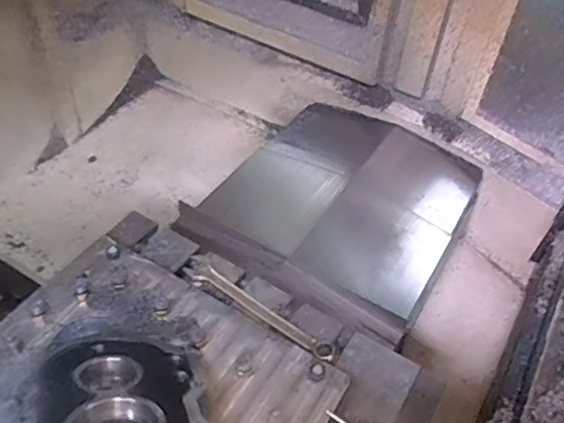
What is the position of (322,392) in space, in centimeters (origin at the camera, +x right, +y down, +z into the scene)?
(6.0, 26.9, 84.8)

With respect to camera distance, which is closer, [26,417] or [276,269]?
[26,417]

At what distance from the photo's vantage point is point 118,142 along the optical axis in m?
1.943

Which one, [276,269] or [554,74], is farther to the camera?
[554,74]

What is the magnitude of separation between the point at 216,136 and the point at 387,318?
1071 millimetres

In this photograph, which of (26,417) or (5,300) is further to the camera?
(5,300)

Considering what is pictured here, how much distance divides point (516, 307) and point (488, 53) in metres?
0.689

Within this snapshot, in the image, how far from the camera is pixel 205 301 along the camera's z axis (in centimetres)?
94.8

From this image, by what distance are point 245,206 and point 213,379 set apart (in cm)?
71.1

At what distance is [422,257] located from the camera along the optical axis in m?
1.294

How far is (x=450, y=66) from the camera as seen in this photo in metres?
1.516

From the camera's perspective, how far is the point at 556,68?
1309 mm

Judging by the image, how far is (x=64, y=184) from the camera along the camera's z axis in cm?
184.0

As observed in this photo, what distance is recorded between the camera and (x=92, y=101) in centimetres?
195.0

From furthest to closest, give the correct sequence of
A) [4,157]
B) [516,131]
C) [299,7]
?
[4,157] > [299,7] > [516,131]

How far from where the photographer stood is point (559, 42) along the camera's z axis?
4.207ft

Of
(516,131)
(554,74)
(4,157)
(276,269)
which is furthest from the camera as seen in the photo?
(4,157)

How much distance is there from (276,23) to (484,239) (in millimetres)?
877

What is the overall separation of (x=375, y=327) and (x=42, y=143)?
4.359ft

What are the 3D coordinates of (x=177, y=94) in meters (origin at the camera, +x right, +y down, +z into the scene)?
(-0.379, -0.423, 2.060)

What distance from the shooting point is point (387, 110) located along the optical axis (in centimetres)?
168.6

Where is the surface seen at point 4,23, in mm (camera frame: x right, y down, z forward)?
(-769, -520, 1587)

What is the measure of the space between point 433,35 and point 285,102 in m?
0.556
